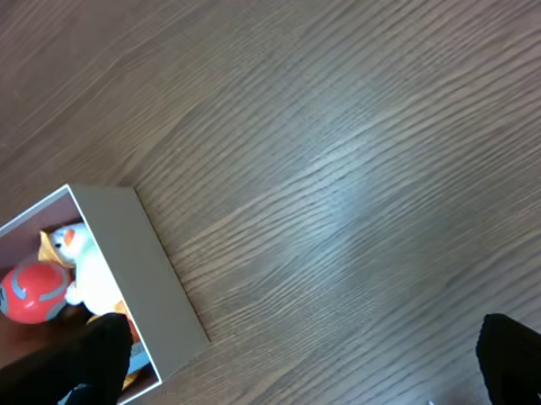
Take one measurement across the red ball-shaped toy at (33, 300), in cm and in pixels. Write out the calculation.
Real size ≈ 5.8 cm
Opposite edges: (33, 262), (33, 323)
Size in pixels = 323 − 262 = 61 px
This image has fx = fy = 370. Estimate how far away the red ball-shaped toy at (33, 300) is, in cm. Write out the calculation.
Distance from the camera = focal length × real size ÷ size in pixels = 370 × 5.8 ÷ 61 = 35.2 cm
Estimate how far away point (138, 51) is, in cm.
41.1
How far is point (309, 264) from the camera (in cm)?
36.8
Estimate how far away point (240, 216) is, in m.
0.384
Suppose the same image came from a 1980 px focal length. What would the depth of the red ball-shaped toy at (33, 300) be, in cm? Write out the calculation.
Distance from the camera = focal length × real size ÷ size in pixels = 1980 × 5.8 ÷ 61 = 188.3 cm
